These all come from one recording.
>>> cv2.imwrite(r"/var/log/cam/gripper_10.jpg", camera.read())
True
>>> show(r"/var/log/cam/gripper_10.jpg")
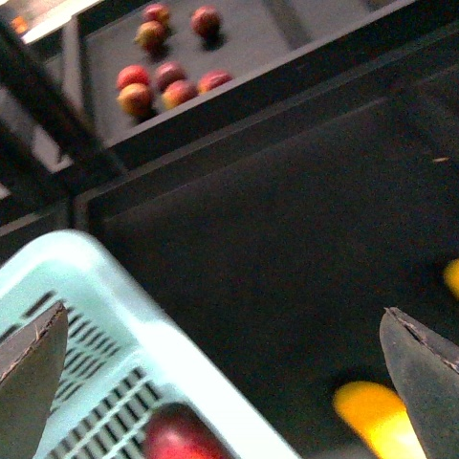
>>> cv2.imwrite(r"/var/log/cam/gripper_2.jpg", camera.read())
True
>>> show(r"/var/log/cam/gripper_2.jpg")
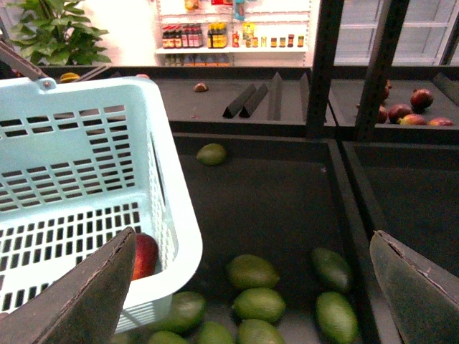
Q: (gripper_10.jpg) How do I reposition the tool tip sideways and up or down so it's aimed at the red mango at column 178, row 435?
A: Pointing the fingers straight at the red mango at column 178, row 435 calls for a shift of 2.2 cm to the left and 26.8 cm down.
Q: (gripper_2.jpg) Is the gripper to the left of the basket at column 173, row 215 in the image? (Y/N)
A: N
